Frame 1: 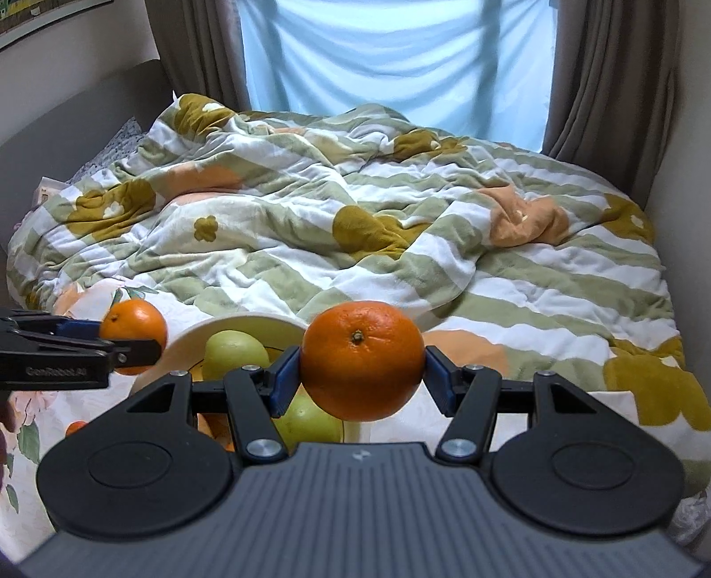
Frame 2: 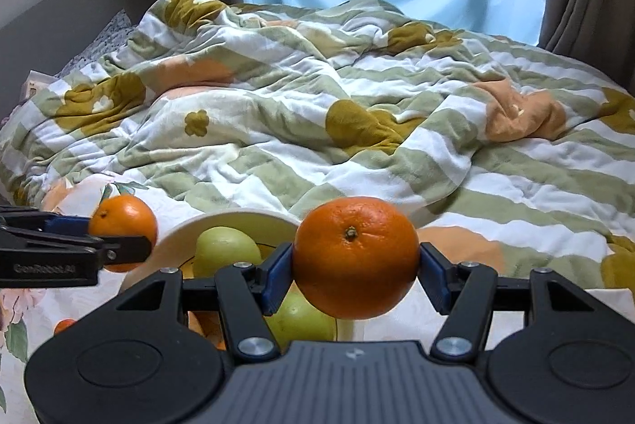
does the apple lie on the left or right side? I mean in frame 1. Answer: left
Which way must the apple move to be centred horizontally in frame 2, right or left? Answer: right
